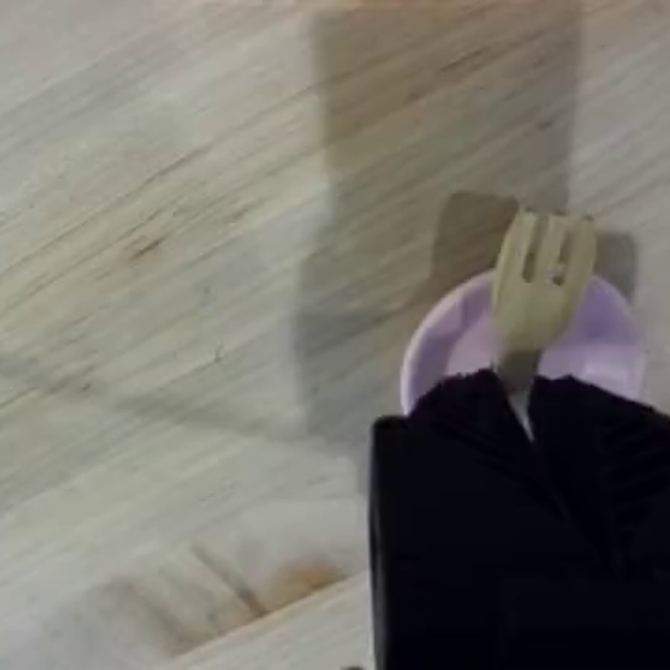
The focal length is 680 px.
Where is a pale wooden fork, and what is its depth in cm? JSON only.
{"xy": [549, 242], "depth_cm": 19.6}
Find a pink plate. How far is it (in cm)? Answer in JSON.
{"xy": [596, 354], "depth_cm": 22.0}
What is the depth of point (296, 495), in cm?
24.1
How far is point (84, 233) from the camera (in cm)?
19.3
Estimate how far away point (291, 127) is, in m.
0.187
